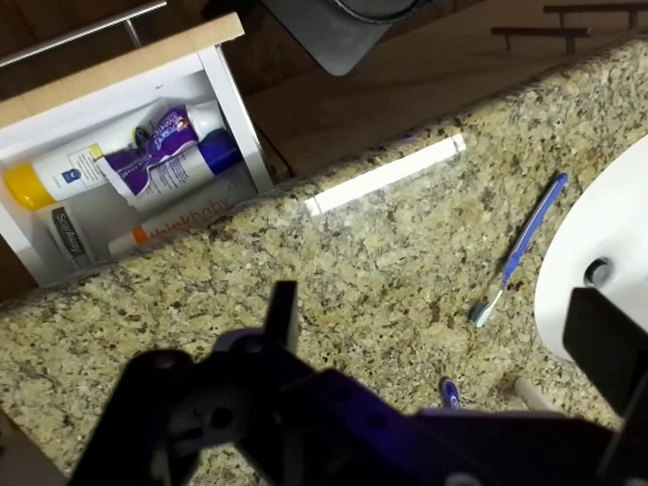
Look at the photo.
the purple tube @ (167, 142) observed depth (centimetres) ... 47.9
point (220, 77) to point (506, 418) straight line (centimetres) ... 43.6
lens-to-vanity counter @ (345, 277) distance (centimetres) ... 49.2
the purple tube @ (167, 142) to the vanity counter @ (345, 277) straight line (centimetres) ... 21.5
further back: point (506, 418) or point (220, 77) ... point (220, 77)
